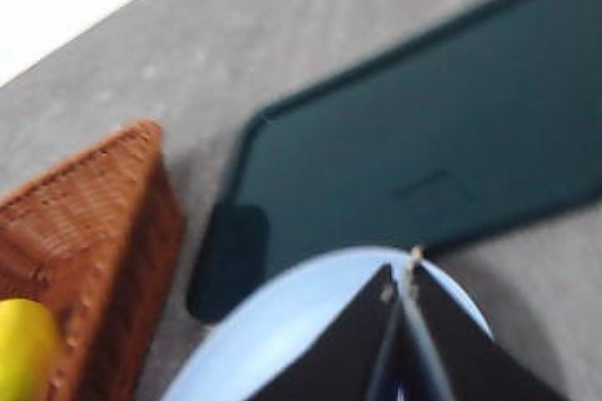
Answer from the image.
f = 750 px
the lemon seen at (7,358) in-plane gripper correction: Left 21.3 cm / down 18.7 cm
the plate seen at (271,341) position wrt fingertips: Left 6.2 cm / down 14.9 cm / forward 19.7 cm
